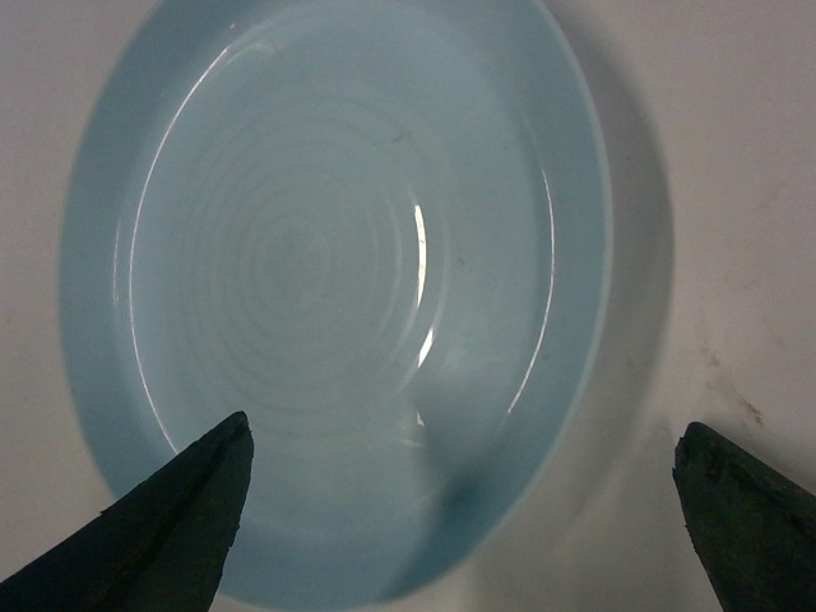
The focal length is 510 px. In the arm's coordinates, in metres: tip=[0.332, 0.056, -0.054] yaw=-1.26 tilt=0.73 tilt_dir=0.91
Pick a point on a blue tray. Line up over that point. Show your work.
Blue tray: at (338, 295)
Going straight down, the gripper lands at: (496, 420)
Gap right in the picture ~ -0.048 m
Gap up in the picture ~ 0.031 m
Picture right, in the arm's axes = (cos(yaw), sin(yaw)) = (cos(-1.26), sin(-1.26)) = (0.306, -0.952)
Picture up, in the arm's axes = (-sin(yaw), cos(yaw)) = (0.952, 0.306)
Move = gap right * picture right + gap up * picture up = -0.048 * (0.306, -0.952) + 0.031 * (0.952, 0.306) = (0.015, 0.055) m
Goal = tip + move = (0.332, 0.056) + (0.015, 0.055) = (0.347, 0.111) m
Length of the move = sqrt(0.015**2 + 0.055**2) = 0.057 m
Lined up to begin with (within 0.02 m)? 0.057 >= 0.02, so no
